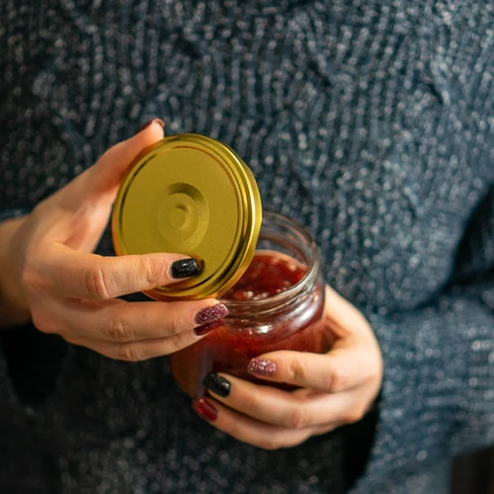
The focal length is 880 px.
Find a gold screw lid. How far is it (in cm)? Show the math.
Location: (191, 211)
Endpoints: (157, 142), (226, 288)
Span in pixels = √((226 − 157)² + (288 − 142)²) = 161 px
Actual span ≈ 7.0 cm
Depth = focal length × actual span / span in pixels = 880 × 7.0 / 161 = 38.3 cm
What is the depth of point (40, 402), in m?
0.570
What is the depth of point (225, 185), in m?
0.374
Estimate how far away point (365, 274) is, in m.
0.543
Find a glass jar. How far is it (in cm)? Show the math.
Location: (262, 308)
Endpoints: (195, 395), (313, 241)
Span in pixels = √((313 − 195)² + (395 − 241)²) = 194 px
Actual span ≈ 9.4 cm
Depth = focal length × actual span / span in pixels = 880 × 9.4 / 194 = 42.6 cm
